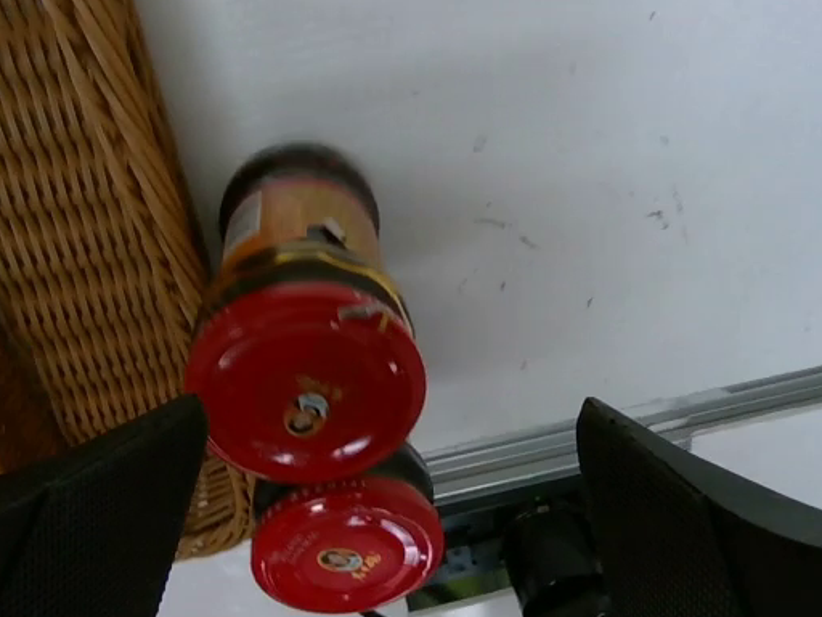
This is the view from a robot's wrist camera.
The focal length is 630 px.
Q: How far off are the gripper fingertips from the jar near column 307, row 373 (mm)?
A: 28 millimeters.
